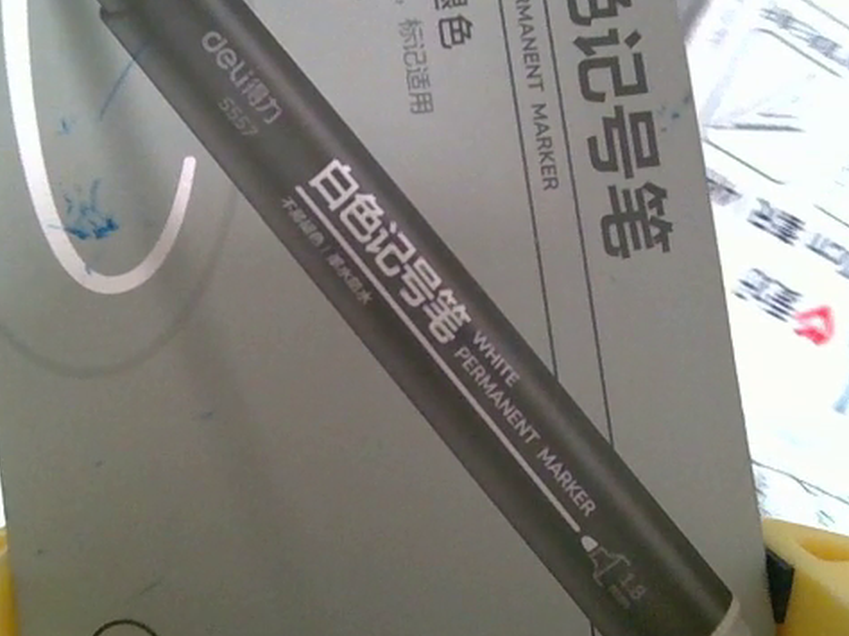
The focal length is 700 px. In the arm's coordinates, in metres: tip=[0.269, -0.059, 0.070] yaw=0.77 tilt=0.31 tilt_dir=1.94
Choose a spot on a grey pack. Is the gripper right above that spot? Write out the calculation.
Grey pack: pixel (267, 491)
Where the gripper would land: (410, 550)
Error right in the image: about -0.017 m
Error up in the image: about 0.017 m
Image right, in the arm's axes = (cos(yaw), sin(yaw)) = (cos(0.77), sin(0.77)) = (0.718, 0.696)
Image up, in the arm's axes = (-sin(yaw), cos(yaw)) = (-0.696, 0.718)
Move = error right * image right + error up * image up = -0.017 * (0.718, 0.696) + 0.017 * (-0.696, 0.718) = (-0.024, 0.000) m
Target = tip + move = (0.269, -0.059) + (-0.024, 0.000) = (0.245, -0.059) m
Distance to move = sqrt((-0.024)^2 + 0.000^2) = 0.024 m
Lined up (within 0.02 m)? 0.024 >= 0.02, so no
